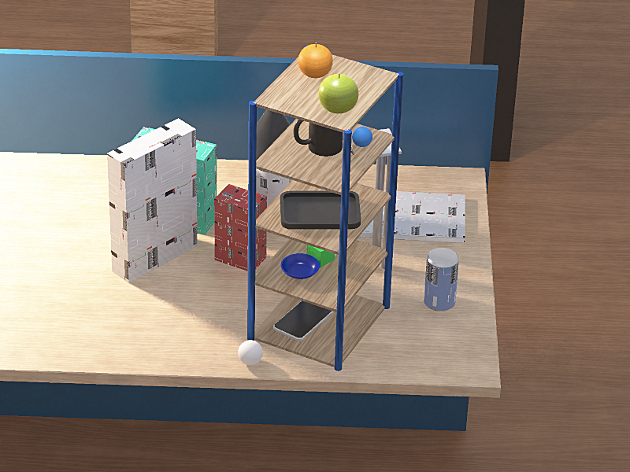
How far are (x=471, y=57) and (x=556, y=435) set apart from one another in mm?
1644

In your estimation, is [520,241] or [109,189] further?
[520,241]

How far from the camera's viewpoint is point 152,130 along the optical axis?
451.2 centimetres

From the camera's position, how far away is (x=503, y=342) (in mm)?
5538

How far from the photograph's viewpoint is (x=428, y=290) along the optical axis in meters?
4.33

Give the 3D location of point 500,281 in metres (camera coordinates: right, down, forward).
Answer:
(0.508, 0.124, 5.750)

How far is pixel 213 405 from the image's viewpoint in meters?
5.22

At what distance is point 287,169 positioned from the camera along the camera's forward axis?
3999 mm

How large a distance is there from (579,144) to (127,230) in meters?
2.32

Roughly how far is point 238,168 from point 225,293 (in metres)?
0.46

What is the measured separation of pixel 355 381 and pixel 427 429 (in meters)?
1.12

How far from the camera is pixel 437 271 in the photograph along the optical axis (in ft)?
14.07

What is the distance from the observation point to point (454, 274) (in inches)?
169.41

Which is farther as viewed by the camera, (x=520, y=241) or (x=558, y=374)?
(x=520, y=241)

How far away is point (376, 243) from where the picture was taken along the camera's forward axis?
4505 mm

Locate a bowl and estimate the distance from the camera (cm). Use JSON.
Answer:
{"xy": [300, 266], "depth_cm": 421.5}

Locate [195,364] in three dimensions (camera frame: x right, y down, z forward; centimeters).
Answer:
(-23.9, 25.8, 419.7)

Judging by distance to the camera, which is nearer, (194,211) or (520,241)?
(194,211)
